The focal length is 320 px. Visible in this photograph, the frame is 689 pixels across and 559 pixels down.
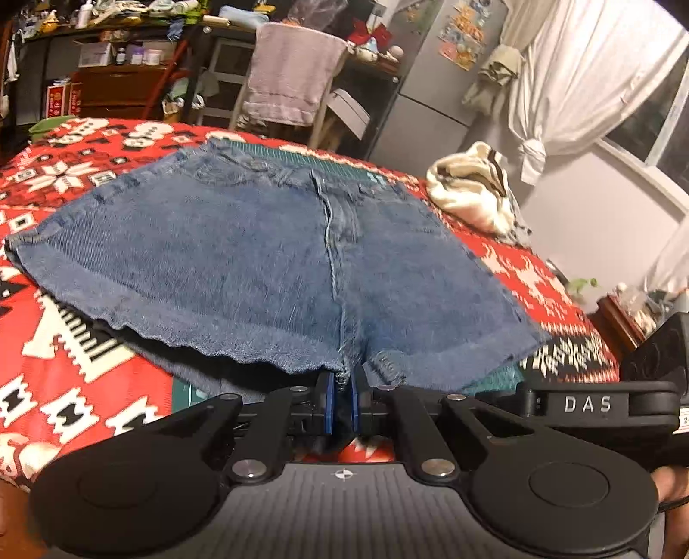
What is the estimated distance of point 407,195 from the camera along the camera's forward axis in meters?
0.460

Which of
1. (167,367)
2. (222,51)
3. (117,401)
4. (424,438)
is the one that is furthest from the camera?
(222,51)

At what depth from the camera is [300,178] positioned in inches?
14.50

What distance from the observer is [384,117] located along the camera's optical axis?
4.755ft

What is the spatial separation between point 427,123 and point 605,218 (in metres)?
1.029

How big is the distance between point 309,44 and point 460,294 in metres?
1.034

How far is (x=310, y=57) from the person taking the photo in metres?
0.868

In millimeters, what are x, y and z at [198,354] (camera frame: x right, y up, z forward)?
(-85, -33, 168)

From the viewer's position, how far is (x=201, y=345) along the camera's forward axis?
6.39 inches

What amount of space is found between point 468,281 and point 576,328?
250mm

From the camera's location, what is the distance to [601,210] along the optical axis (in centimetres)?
97.7

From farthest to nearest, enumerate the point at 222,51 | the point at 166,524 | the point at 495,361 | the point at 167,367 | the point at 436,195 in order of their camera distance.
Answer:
the point at 222,51 → the point at 436,195 → the point at 495,361 → the point at 167,367 → the point at 166,524

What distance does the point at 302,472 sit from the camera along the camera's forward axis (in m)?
0.057

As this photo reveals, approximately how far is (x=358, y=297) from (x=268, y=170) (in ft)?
0.728

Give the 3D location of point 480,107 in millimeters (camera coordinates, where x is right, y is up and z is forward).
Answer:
(725, 1022, 1374)

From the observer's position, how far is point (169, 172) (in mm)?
284

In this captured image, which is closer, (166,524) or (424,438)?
(166,524)

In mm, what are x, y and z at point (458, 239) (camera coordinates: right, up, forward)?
(160, 83, 429)

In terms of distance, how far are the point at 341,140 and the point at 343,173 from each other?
1.294 metres

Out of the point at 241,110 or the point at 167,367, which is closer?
the point at 167,367

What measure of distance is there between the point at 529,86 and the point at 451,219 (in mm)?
1311

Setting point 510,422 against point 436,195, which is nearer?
point 510,422

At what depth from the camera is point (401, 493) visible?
1.98 inches
